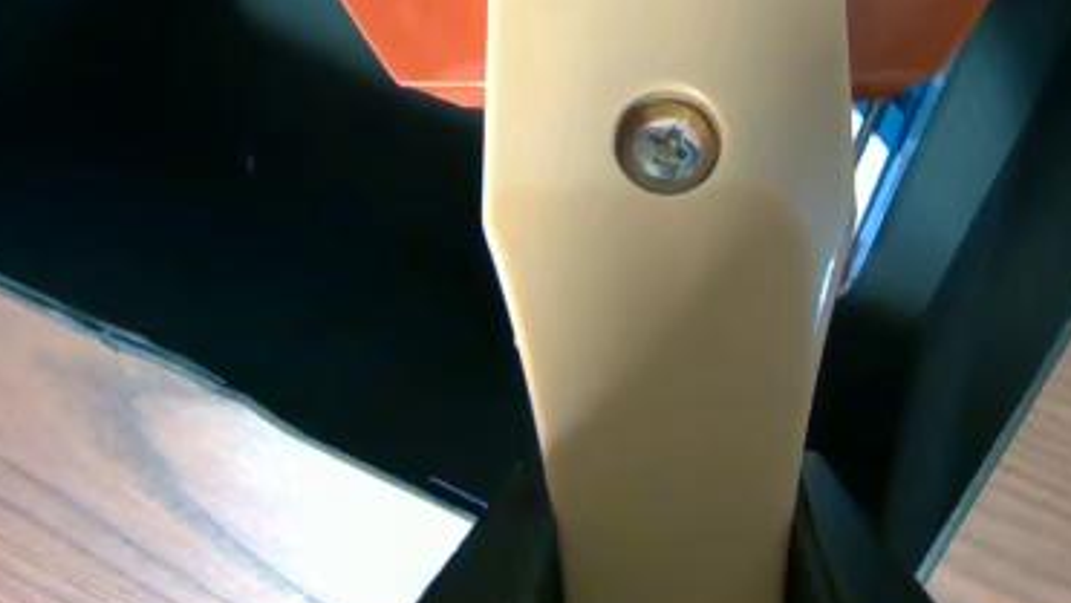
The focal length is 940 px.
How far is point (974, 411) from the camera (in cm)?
15.3
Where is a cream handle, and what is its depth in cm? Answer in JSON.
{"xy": [662, 1], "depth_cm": 7.4}
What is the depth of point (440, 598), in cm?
6.5
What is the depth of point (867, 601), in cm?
6.7
